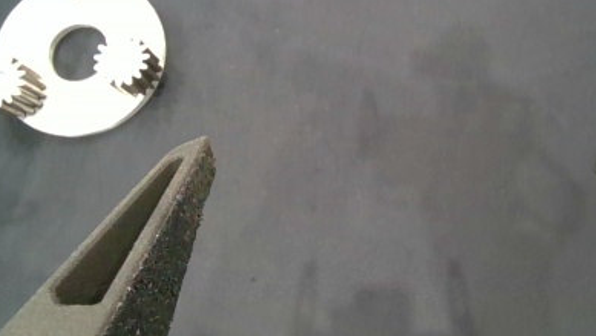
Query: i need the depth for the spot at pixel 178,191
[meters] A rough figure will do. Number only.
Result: 0.11
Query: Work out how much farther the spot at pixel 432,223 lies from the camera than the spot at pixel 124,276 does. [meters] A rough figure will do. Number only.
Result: 0.28
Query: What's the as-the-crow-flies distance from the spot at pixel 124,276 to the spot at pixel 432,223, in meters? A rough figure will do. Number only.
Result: 0.31
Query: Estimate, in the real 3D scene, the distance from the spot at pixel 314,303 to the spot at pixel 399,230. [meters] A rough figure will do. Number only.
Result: 0.08
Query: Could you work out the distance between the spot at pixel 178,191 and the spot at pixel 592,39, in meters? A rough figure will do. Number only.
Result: 0.40
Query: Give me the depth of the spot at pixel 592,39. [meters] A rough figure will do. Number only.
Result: 0.38
